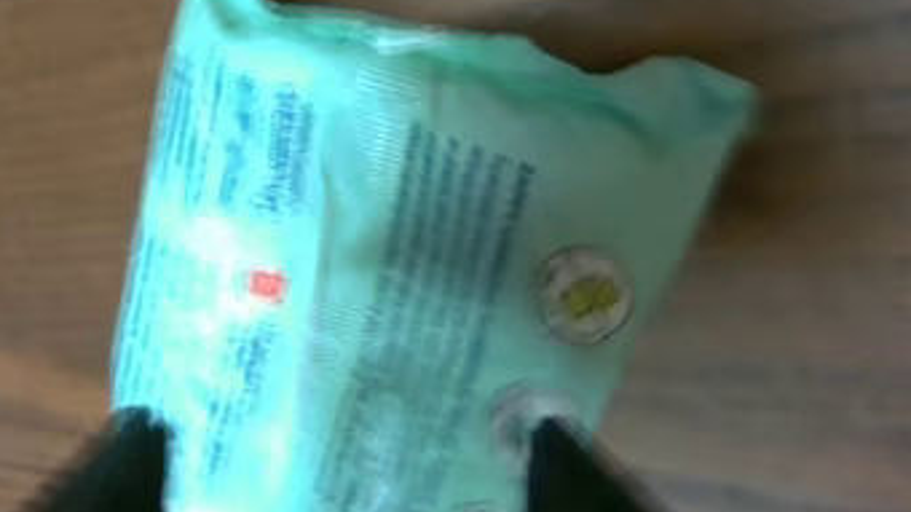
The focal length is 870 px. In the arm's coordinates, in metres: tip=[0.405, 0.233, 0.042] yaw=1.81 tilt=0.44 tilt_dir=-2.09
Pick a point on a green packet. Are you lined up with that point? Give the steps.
Green packet: at (422, 205)
Spot straight below the gripper: (445, 348)
Gap right in the image ≈ -0.004 m
Gap up in the image ≈ 0.022 m
Image right, in the arm's axes = (cos(yaw), sin(yaw)) = (cos(1.81), sin(1.81)) = (-0.237, 0.972)
Image up, in the arm's axes = (-sin(yaw), cos(yaw)) = (-0.972, -0.237)
Move = gap right × image right + gap up × image up = -0.004 × (-0.237, 0.972) + 0.022 × (-0.972, -0.237) = (-0.020, -0.009) m
Goal = tip + move = (0.405, 0.233) + (-0.020, -0.009) = (0.385, 0.224) m
Distance to move = √((-0.020)² + (-0.009)²) = 0.022 m
Lined up (within 0.02 m)? 0.022 ≥ 0.02, so no
